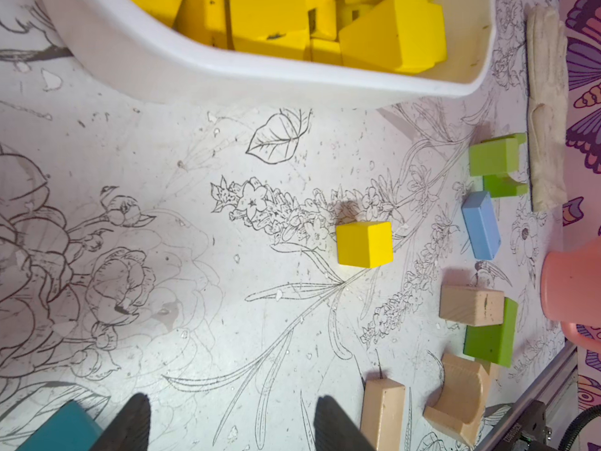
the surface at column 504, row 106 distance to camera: 43.1 centimetres
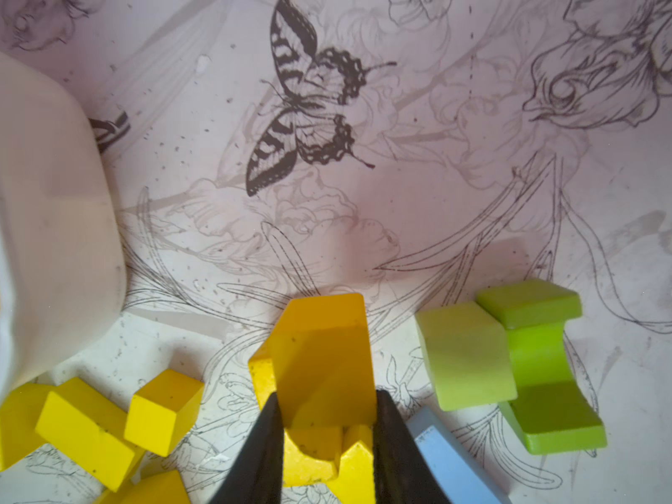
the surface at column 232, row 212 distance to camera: 15.1 centimetres
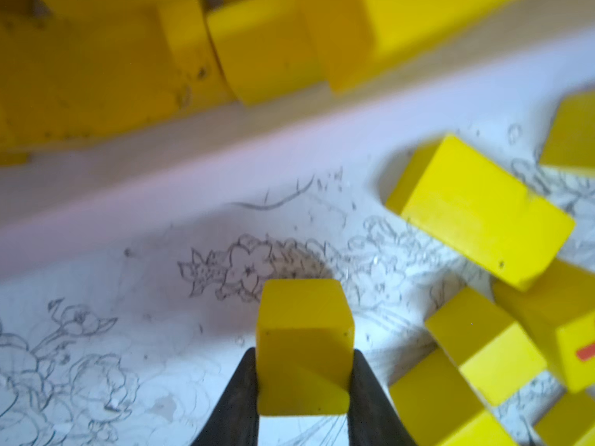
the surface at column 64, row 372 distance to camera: 11.2 centimetres
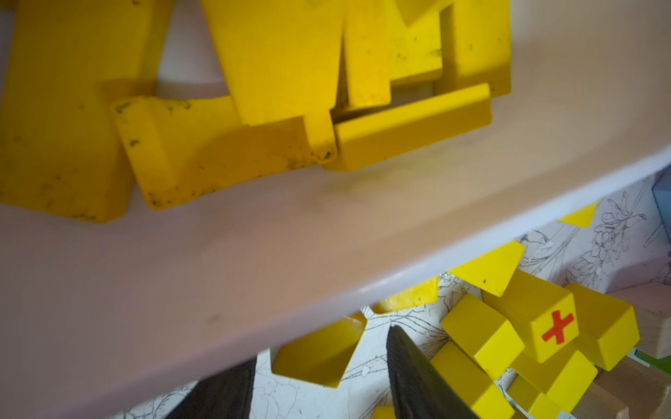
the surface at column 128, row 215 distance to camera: 8.5 centimetres
